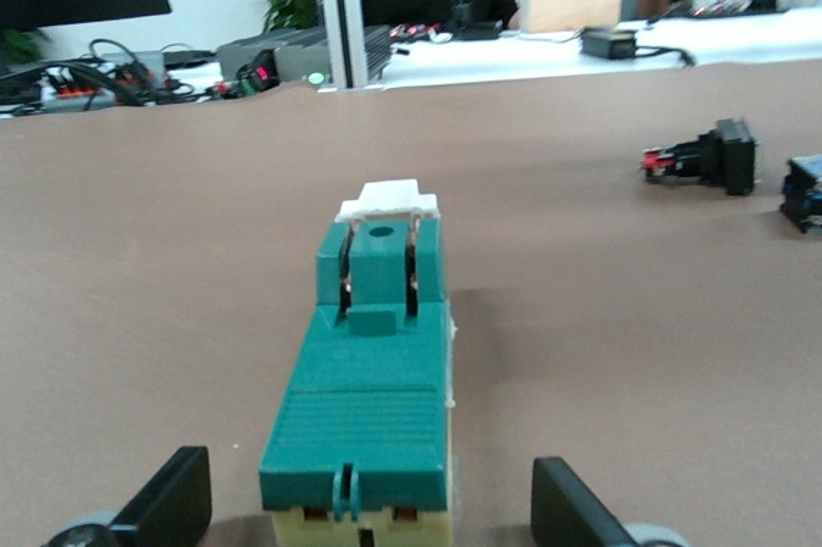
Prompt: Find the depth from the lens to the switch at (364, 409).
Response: 5.5 in.

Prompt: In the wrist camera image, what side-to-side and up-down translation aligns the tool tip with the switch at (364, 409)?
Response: Left: 0.0 in / up: 1.2 in.

